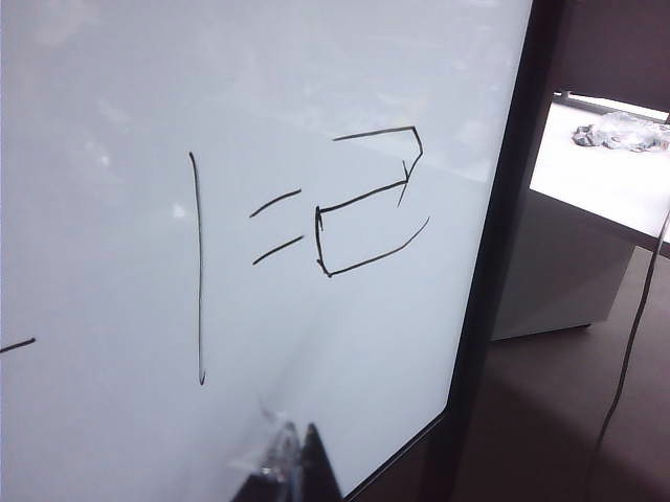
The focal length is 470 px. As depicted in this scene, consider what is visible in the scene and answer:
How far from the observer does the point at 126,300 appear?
0.670 ft

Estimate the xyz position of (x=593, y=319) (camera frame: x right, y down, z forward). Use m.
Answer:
(0.886, 0.239, 1.699)

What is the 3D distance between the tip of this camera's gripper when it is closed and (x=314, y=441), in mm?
293

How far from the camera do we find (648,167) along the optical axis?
97.4cm

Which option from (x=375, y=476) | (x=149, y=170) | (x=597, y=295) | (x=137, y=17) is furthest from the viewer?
(x=597, y=295)

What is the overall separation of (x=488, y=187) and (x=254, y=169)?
23.9 centimetres

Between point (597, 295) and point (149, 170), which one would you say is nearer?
point (149, 170)

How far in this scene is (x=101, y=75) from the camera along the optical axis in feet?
0.54

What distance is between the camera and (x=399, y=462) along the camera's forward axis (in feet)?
1.73

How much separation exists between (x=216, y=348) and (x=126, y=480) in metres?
0.08

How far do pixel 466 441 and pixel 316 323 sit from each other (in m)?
0.38

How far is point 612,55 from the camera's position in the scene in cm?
125.0

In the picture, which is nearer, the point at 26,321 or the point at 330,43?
the point at 26,321

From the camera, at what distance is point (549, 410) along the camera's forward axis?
1.41m

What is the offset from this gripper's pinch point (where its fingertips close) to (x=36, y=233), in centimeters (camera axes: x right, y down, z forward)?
(-10.0, -4.4, 7.4)

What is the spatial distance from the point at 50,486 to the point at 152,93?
181 mm

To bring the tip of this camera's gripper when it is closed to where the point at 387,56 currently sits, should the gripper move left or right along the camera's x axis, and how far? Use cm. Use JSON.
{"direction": "right", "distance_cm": 3.3}

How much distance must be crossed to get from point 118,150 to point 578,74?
1.44 m

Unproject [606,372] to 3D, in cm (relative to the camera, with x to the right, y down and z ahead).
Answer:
(84.9, 39.0, 154.5)

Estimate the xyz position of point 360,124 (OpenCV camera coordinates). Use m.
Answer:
(0.009, -0.070, 0.261)

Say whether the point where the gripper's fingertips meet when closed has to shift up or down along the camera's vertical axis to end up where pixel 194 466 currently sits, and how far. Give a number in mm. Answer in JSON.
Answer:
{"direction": "down", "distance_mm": 88}

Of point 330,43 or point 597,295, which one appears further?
point 597,295

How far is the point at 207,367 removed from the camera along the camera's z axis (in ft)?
0.83

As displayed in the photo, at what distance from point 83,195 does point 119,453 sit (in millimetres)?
136

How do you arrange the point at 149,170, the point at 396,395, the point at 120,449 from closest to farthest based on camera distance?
the point at 149,170
the point at 120,449
the point at 396,395

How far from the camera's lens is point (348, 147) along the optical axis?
261mm

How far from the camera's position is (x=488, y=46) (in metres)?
0.32
